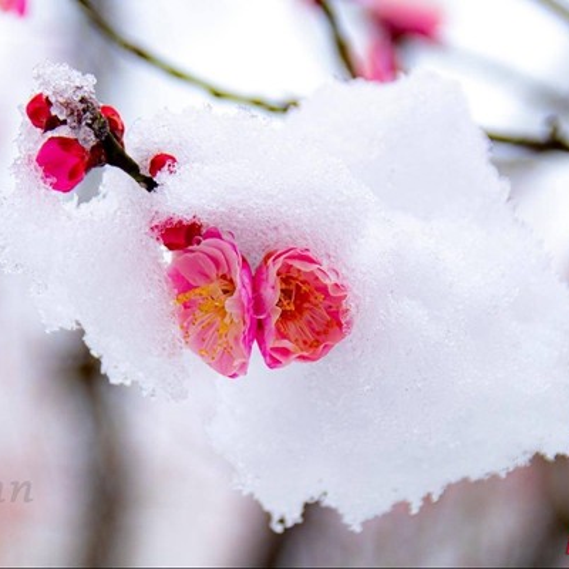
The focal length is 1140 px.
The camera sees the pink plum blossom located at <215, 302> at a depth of 195 millimeters.
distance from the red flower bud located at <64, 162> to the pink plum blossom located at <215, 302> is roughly 35 millimeters
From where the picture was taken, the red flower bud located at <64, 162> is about 185 millimeters away.
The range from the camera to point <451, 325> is 216 millimeters.
